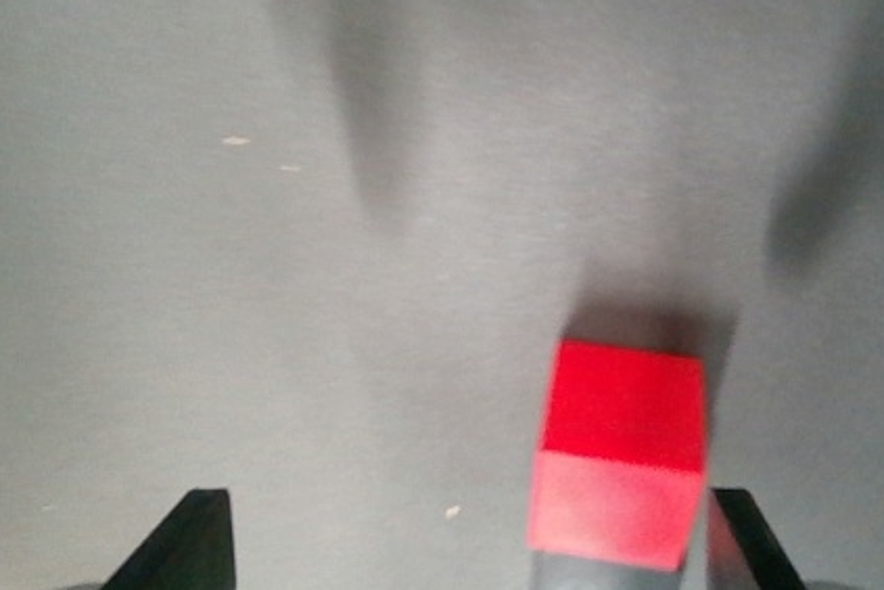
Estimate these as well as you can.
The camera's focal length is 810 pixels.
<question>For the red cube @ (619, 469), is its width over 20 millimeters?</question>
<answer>yes</answer>
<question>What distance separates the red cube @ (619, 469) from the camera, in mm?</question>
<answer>Around 172 millimeters.</answer>
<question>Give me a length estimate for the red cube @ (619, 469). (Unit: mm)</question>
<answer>Looks like 49 millimeters.</answer>
